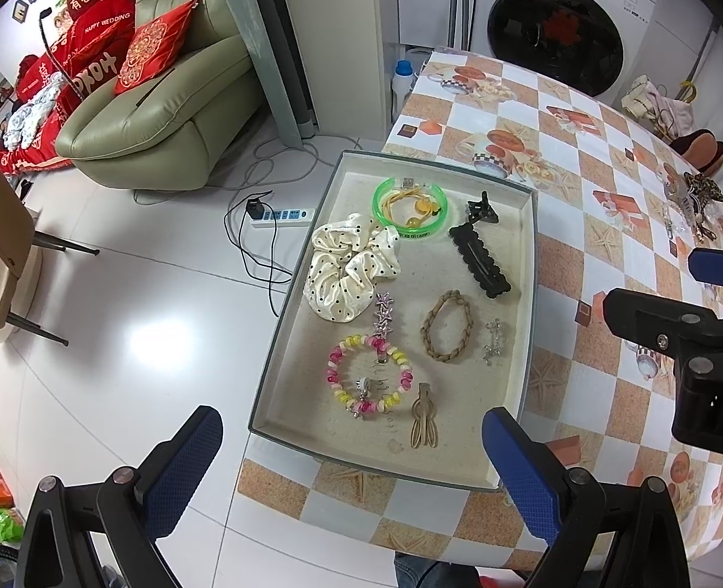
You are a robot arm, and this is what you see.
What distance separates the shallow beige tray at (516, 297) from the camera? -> 0.285 m
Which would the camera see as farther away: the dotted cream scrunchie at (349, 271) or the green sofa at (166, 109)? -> the green sofa
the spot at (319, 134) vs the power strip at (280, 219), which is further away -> the spot at (319, 134)
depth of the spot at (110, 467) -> 0.763 m
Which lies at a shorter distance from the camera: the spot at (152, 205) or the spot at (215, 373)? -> the spot at (215, 373)
